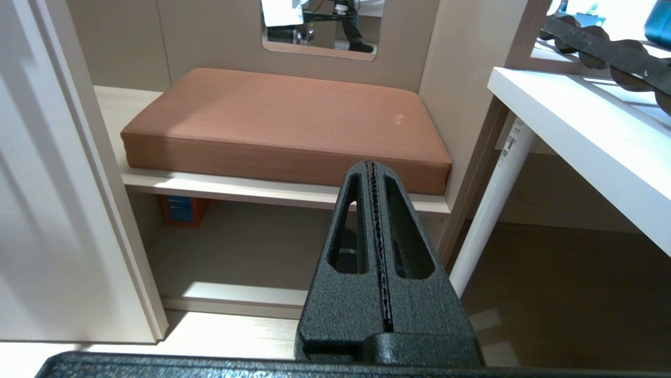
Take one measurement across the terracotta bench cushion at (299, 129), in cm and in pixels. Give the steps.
Physical span ≈ 65.6 cm
Endpoints: (138, 114), (442, 143)
Apparent span = √((442 − 138)² + (143 − 114)²) = 305 px
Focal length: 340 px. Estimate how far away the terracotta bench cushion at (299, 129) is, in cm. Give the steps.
Distance from the camera = focal length × physical span ÷ apparent span = 340 × 65.6 ÷ 305 = 73.1 cm
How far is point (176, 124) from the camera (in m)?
0.69
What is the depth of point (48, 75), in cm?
46.5
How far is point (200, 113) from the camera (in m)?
0.74
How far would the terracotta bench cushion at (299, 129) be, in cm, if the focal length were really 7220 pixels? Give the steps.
Distance from the camera = focal length × physical span ÷ apparent span = 7220 × 65.6 ÷ 305 = 1552.9 cm
